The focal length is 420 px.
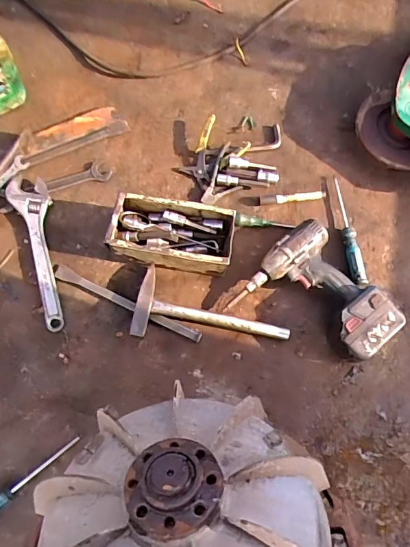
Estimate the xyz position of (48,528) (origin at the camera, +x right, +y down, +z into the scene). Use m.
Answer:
(-0.133, 0.216, 0.358)

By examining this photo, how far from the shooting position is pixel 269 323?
749 mm

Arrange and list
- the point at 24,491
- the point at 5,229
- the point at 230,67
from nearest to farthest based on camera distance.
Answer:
the point at 24,491 < the point at 5,229 < the point at 230,67

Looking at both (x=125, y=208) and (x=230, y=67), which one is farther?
(x=230, y=67)

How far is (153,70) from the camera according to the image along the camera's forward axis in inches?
35.23

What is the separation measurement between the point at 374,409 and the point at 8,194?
0.76 meters

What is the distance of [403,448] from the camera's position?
0.72 meters

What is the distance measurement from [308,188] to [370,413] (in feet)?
1.40

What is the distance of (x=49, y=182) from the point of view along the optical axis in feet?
2.59

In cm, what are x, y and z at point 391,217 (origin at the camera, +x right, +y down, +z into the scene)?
(36.3, -10.8, 81.9)

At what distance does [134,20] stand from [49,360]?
755 millimetres

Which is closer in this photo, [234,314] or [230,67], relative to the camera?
[234,314]

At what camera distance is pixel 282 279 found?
75.8cm

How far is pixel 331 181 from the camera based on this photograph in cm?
82.4

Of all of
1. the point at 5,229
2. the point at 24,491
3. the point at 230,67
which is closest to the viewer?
the point at 24,491

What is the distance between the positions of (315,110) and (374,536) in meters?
0.79

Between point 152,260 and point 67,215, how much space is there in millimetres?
189

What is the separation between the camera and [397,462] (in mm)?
715

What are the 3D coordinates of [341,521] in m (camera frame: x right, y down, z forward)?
(0.134, 0.243, 0.413)

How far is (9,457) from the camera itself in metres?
0.67

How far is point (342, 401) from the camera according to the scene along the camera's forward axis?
734mm

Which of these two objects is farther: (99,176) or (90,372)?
(99,176)

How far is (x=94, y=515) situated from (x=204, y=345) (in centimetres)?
40.4
